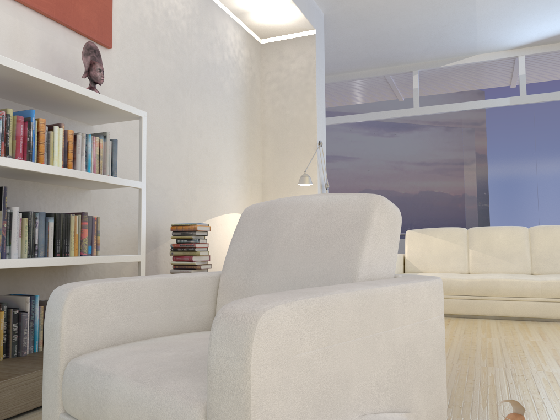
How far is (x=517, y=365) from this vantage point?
273 centimetres

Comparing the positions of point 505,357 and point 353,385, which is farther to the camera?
point 505,357

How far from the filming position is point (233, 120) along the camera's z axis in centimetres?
533

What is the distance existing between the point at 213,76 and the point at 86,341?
3.89 metres

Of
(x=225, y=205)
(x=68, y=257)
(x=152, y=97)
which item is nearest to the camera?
(x=68, y=257)

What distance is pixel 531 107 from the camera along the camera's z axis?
722cm

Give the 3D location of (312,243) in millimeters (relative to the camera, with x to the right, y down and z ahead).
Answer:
(105, 109, 1572)

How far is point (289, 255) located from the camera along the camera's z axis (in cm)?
161

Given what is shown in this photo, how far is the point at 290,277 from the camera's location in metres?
1.58

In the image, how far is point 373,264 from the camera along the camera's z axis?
1.46m

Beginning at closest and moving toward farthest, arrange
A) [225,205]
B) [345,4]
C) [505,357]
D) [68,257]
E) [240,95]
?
[68,257]
[505,357]
[225,205]
[240,95]
[345,4]

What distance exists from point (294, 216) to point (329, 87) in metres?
7.50

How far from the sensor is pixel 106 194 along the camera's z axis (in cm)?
347

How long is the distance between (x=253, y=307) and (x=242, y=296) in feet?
2.53

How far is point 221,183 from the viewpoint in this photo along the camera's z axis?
16.5ft

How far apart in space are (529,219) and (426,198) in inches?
252

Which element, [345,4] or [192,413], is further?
[345,4]

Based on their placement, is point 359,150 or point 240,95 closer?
point 240,95

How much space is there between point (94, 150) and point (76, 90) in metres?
0.36

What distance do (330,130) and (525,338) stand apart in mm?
9779

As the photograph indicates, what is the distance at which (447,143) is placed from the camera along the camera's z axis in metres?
13.9

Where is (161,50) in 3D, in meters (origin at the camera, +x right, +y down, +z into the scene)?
(-1.00, -1.35, 4.15)

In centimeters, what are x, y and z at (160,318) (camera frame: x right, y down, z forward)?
(-40, 36, 165)
